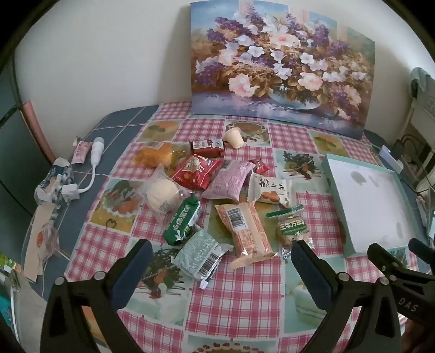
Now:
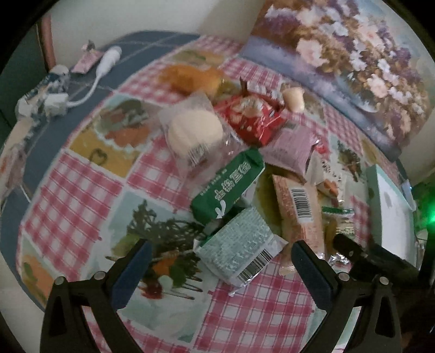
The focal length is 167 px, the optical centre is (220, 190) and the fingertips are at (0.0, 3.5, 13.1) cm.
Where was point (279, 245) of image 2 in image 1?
[224, 249]
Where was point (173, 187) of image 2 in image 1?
[158, 231]
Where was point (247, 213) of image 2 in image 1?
[197, 234]
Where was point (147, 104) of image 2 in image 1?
[133, 182]
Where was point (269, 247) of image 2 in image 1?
[215, 251]
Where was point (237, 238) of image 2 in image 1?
[193, 250]
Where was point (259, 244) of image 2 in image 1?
[207, 250]
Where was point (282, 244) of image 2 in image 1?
[228, 248]
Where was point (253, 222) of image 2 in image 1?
[201, 238]
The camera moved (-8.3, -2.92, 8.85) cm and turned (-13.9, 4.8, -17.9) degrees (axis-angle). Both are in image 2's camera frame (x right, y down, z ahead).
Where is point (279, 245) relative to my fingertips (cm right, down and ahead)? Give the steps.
Match in image 1: (224, 249)
Lens distortion: small
With the camera's turn undone = (224, 249) rotated by (13.9, -4.8, 17.9) degrees = (199, 203)
Disparity in x = 199 - 279 = -80 px
Pixels from centre = 199 - 220 = -21 px
Depth = (focal length · move right - pixels from centre · move ahead) / disparity = (167 · (-8.3) - (-21) · 8.85) / (-80) = (-1386.1 - (-185.85)) / (-80) = -1200.25 / (-80) = 15.0 cm
Right of the camera ≈ 5.8 cm
Down from the camera ≈ 5.4 cm
Offset = (right, down, depth) - fingertips = (5.8, 5.4, 15.0) - (0.0, 3.5, 13.1) = (5.8, 1.9, 1.9) cm
Is that point where the fingertips would close? no
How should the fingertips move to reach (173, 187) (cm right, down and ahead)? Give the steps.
Match in image 1: (158, 231)
Lens distortion: too large to triangulate
Depth ≈ 16.6 cm
Right of the camera = (x - centre x) · depth / focal length = (173 - 220) · 16.6 / 167 = -4.7 cm
Down from the camera = (y - centre y) · depth / focal length = (187 - 190) · 16.6 / 167 = -0.3 cm
Offset = (right, down, depth) - fingertips = (-4.7, -0.3, 16.6) - (0.0, 3.5, 13.1) = (-4.7, -3.8, 3.5) cm
Is that point where the fingertips would close? no
